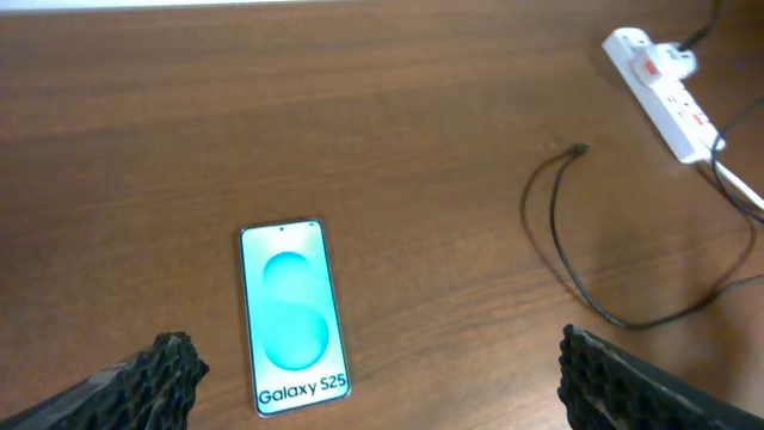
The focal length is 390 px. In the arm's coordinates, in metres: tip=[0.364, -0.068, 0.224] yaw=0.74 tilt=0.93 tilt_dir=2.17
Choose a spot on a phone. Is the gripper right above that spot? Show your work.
Phone: at (301, 378)
Going straight down, the gripper lands at: (325, 390)
Offset right in the image ~ -0.018 m
Offset up in the image ~ 0.008 m
Image right, in the arm's axes = (cos(yaw), sin(yaw)) = (cos(0.74), sin(0.74)) = (0.738, 0.674)
Image up, in the arm's axes = (-sin(yaw), cos(yaw)) = (-0.674, 0.738)
Move = offset right * image right + offset up * image up = -0.018 * (0.738, 0.674) + 0.008 * (-0.674, 0.738) = (-0.019, -0.006) m
Goal = tip + move = (0.364, -0.068) + (-0.019, -0.006) = (0.345, -0.074) m
Distance to move = sqrt((-0.019)**2 + (-0.006)**2) = 0.01992 m
Lined up (within 0.02 m)? 0.01992 < 0.02, so yes
